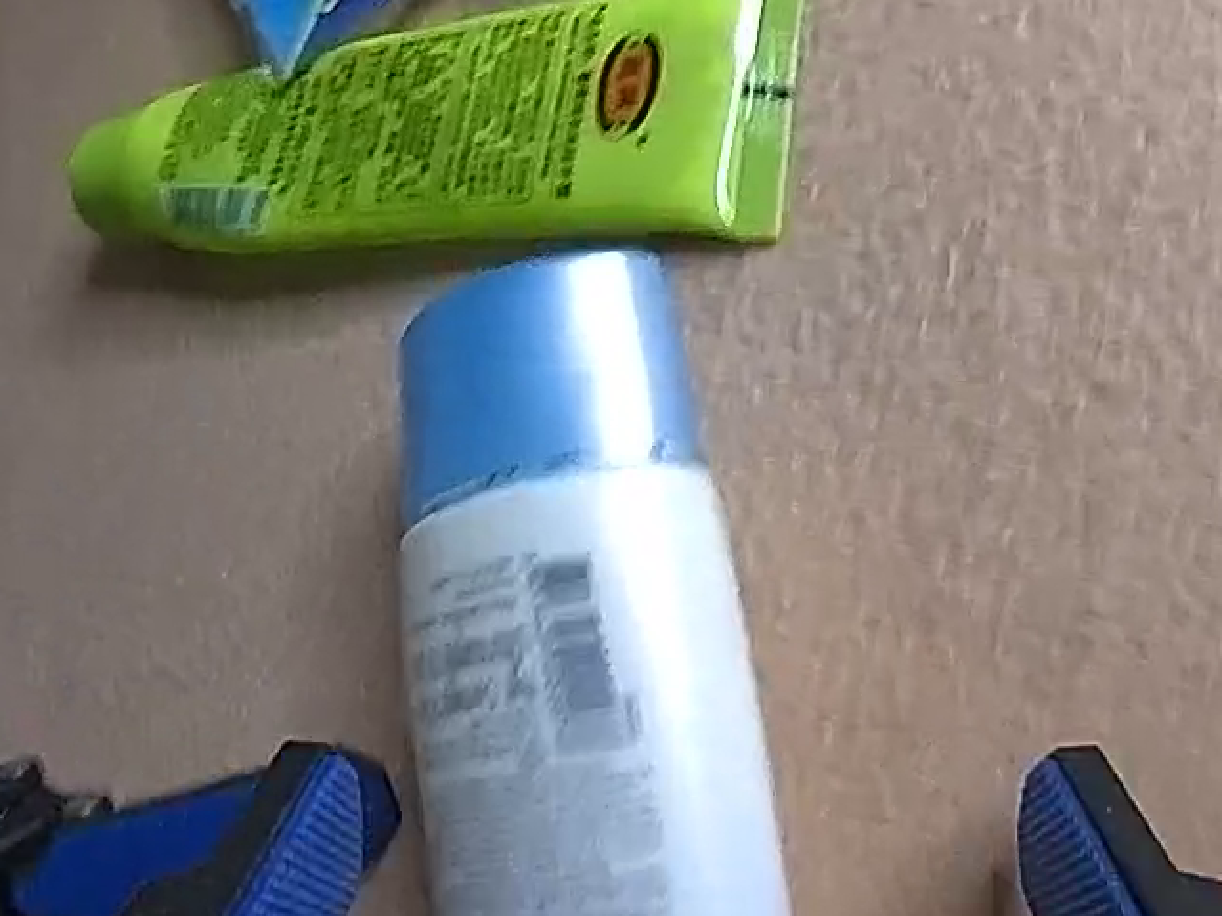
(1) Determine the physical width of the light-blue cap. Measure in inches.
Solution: 1.5 inches
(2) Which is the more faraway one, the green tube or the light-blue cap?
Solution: the green tube
